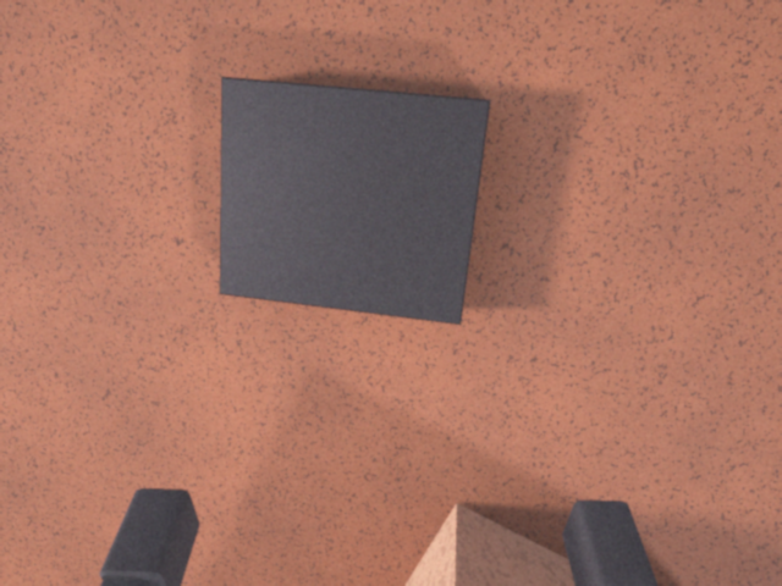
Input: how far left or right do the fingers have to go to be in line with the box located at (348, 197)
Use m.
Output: left by 0.014
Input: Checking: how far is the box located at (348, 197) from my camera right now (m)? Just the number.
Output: 0.191
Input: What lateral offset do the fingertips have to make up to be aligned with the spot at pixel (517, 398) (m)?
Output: right by 0.052
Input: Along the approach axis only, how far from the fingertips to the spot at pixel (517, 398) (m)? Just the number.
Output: 0.098
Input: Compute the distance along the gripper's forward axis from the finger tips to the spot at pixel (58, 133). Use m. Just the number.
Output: 0.156
